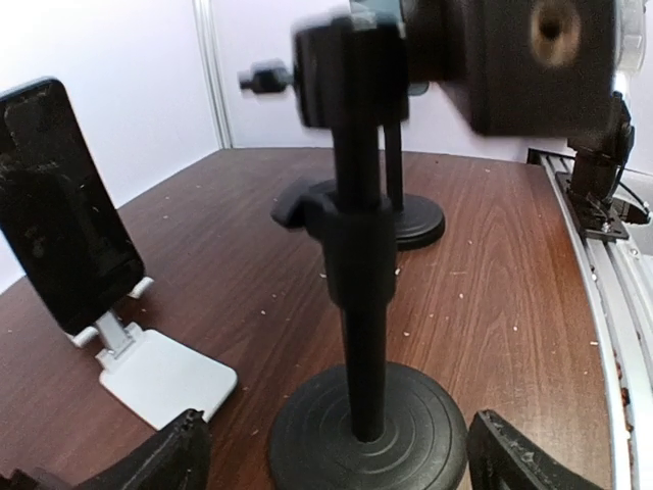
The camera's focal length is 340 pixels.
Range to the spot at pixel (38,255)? about 14.1 centimeters
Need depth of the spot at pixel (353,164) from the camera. about 8.0 centimeters
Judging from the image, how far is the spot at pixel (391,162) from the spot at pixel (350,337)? about 26.2 centimeters
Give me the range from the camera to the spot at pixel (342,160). about 8.0 centimeters
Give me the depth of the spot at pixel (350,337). about 11.4 centimeters
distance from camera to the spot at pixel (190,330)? about 27.0 centimeters
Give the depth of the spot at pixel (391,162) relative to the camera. about 33.9 centimeters
